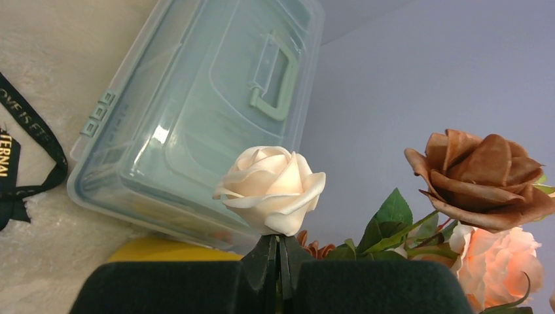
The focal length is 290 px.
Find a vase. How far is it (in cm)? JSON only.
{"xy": [170, 248], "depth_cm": 32.8}
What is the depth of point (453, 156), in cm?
12.4
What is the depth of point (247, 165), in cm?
12.0
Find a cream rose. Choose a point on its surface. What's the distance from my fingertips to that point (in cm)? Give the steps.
Where the fingertips would meet: pixel (277, 230), depth ≈ 14.6 cm
Cream rose: pixel (271, 186), depth ≈ 11.2 cm
Forward = object depth − fingertip depth = 11.2 − 14.6 = -3.4 cm
Right of the fingertips ≈ -0.2 cm
Down from the fingertips ≈ -2.6 cm
Total distance = √(forward² + right² + down²) = √((-3.4)² + (-0.2)² + (-2.6)²) = 4.3 cm
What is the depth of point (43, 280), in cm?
33.2
